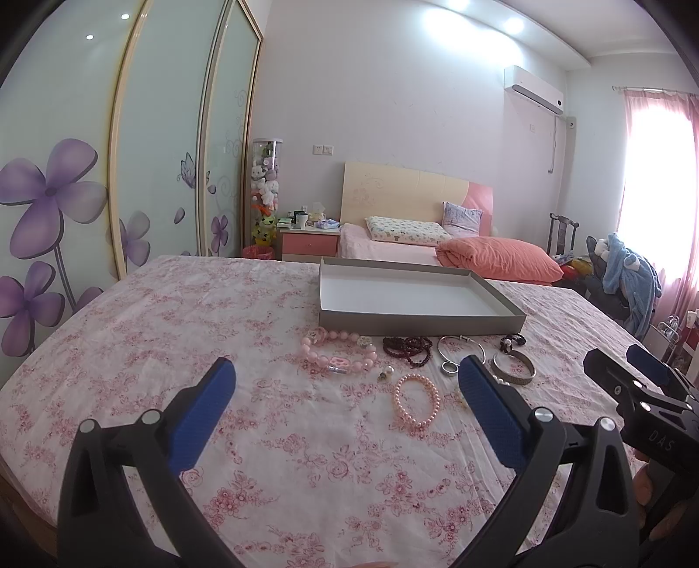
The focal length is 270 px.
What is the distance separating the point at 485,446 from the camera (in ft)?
0.610

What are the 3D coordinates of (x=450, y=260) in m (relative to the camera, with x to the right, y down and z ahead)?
(0.638, -0.154, 1.597)

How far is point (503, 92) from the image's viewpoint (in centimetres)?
189.5

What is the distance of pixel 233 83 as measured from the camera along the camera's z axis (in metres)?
1.402

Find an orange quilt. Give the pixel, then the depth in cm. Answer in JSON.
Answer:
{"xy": [498, 260], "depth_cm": 124.6}

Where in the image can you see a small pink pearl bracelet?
(417, 400)

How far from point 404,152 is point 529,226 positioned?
5.463 feet

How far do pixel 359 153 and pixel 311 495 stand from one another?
236.7cm

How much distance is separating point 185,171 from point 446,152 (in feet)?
7.019

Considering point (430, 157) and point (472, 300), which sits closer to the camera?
point (472, 300)

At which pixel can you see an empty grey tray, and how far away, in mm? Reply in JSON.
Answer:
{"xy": [419, 322], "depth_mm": 336}

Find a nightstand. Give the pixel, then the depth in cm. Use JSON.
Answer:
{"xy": [310, 243], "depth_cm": 205.1}

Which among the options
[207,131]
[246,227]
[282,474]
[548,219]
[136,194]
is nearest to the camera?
[282,474]

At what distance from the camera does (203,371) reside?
24.1cm

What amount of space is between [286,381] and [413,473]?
5.87 inches

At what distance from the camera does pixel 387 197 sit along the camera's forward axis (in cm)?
223.1

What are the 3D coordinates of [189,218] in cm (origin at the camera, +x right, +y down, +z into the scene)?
(-89.7, -37.8, 129.7)

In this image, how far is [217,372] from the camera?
9.0cm

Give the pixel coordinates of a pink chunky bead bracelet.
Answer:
(338,352)

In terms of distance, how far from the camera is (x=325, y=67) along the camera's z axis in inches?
70.00

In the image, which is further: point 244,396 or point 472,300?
point 472,300

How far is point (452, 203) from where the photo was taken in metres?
2.212
